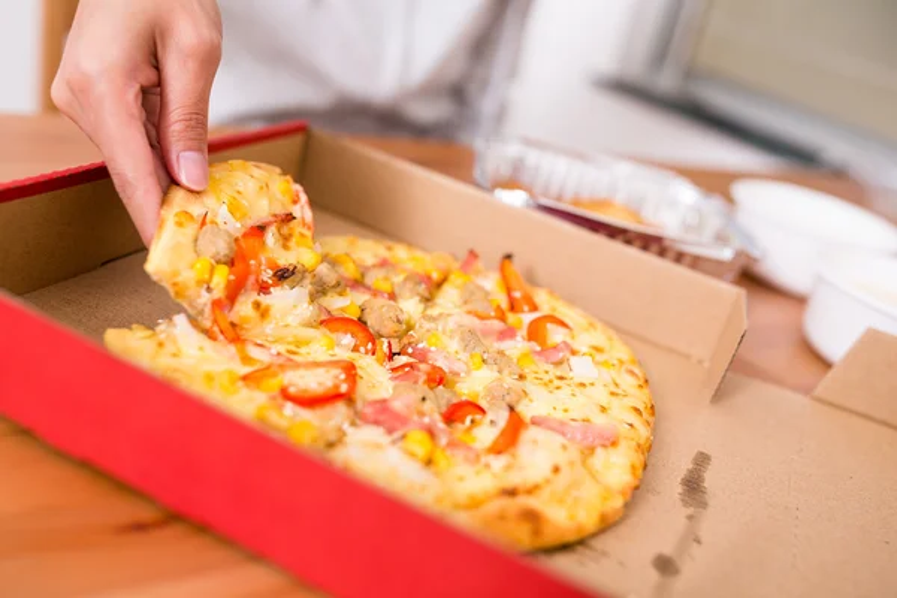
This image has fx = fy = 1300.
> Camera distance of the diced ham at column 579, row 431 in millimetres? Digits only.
551
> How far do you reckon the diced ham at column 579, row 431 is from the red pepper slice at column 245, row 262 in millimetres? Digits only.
160
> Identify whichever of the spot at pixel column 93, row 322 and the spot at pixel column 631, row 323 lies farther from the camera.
spot at pixel column 631, row 323
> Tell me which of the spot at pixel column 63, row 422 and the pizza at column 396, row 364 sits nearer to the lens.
spot at pixel column 63, row 422
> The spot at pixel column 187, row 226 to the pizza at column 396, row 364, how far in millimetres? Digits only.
108
